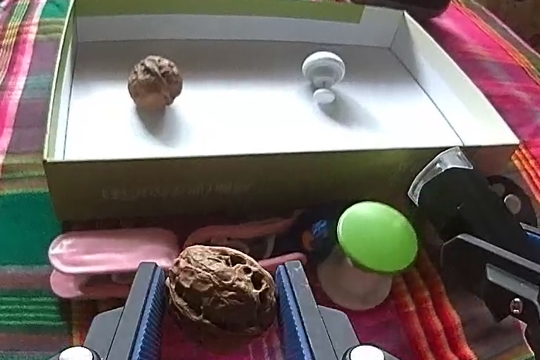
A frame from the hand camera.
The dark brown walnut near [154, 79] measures 3 cm across.
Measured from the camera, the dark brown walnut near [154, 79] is 21 cm away.
